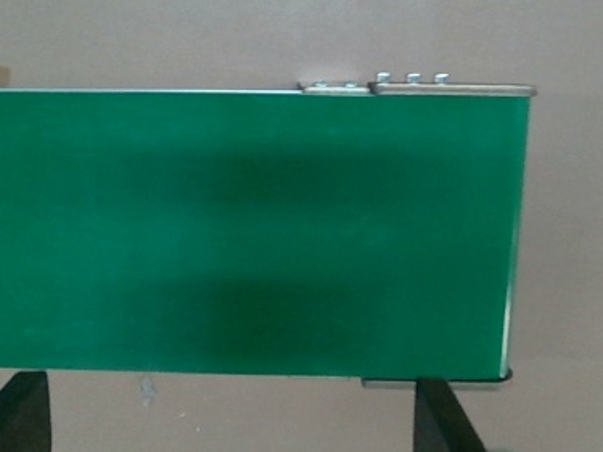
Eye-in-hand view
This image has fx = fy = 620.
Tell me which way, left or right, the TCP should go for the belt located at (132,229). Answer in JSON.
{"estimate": "left"}

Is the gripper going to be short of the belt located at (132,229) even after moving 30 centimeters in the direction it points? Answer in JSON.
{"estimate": false}

